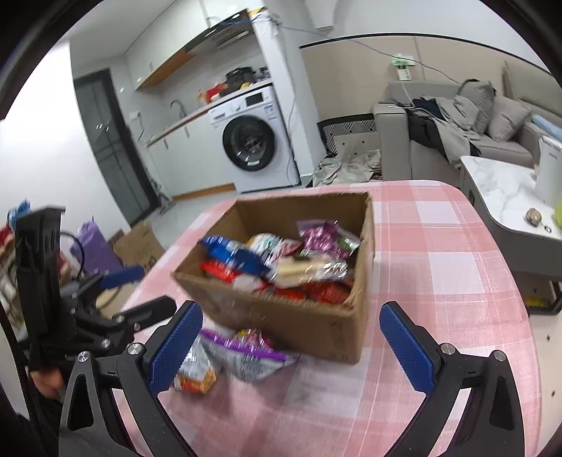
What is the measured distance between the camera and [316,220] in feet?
0.922

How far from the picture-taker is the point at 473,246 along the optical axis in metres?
0.239

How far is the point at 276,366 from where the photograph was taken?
156 mm

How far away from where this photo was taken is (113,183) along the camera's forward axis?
6.657ft

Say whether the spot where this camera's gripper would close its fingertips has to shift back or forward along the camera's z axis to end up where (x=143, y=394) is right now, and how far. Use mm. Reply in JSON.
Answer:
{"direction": "back", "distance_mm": 89}

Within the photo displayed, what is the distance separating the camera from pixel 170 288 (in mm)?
352

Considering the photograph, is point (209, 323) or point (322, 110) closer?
point (209, 323)

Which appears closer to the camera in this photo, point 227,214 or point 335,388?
point 335,388

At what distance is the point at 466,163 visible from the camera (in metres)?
0.639

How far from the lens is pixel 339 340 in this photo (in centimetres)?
15.8

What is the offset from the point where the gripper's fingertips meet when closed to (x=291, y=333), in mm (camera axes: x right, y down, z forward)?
(0, 43, 51)

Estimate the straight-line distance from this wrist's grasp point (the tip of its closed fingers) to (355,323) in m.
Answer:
0.049

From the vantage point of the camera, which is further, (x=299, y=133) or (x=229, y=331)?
(x=299, y=133)

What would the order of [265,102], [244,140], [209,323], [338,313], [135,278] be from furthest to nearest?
[244,140]
[265,102]
[209,323]
[135,278]
[338,313]

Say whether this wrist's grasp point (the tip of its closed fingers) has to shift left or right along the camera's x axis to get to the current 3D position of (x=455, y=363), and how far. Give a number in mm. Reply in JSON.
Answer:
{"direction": "right", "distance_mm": 58}

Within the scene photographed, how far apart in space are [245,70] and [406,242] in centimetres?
233.5

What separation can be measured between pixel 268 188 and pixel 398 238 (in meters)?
1.770

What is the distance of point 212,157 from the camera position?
2.068 meters

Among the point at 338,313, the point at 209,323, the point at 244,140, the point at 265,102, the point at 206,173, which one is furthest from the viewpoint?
the point at 206,173

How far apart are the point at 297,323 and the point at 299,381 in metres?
0.078

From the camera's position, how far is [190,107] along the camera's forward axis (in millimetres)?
2299

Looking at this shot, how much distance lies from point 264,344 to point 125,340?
0.120m

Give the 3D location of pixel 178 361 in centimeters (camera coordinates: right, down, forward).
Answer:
(-4.8, 5.0, 7.4)

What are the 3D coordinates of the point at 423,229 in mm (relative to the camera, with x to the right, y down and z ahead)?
(220, -25, 304)

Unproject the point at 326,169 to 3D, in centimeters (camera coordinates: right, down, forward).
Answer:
(31.9, -64.9, 179.9)

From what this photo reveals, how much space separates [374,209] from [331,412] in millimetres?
346

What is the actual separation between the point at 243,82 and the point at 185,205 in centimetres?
164.2
